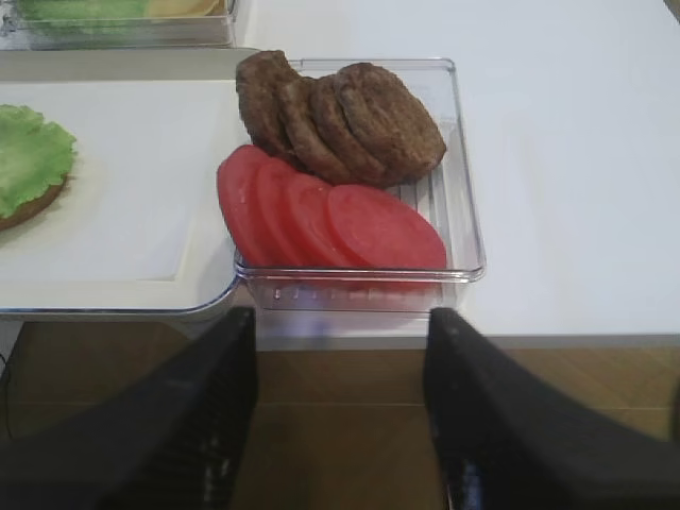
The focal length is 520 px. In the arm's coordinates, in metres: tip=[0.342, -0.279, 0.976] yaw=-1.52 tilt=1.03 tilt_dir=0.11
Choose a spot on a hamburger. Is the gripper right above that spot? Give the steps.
Hamburger: at (31, 205)
Spot straight below the gripper: (372, 491)
Offset right in the picture ≈ -0.213 m
Offset up in the picture ≈ 0.169 m
Picture right, in the arm's axes = (cos(yaw), sin(yaw)) = (cos(-1.52), sin(-1.52)) = (0.051, -0.999)
Picture up, in the arm's axes = (-sin(yaw), cos(yaw)) = (0.999, 0.051)
Move = offset right · picture right + offset up · picture up = -0.213 · (0.051, -0.999) + 0.169 · (0.999, 0.051) = (0.158, 0.221) m
New position = tip + move = (0.342, -0.279) + (0.158, 0.221) = (0.500, -0.058) m
Length of the move = √(0.158² + 0.221²) = 0.272 m
Lined up (within 0.02 m)? 0.272 ≥ 0.02, so no
